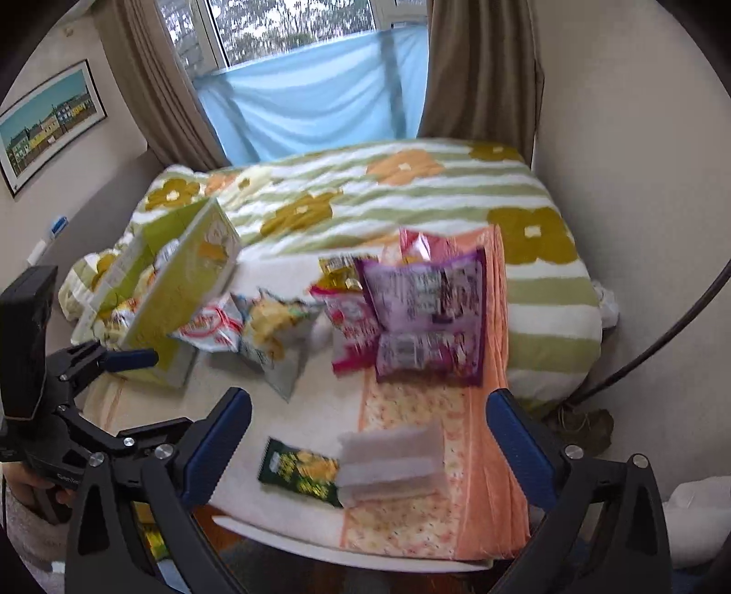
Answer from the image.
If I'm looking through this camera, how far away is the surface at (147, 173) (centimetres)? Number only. 107
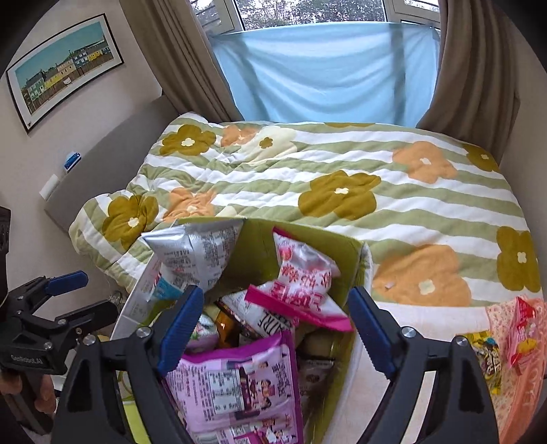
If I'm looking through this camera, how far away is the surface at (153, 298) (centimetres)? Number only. 23
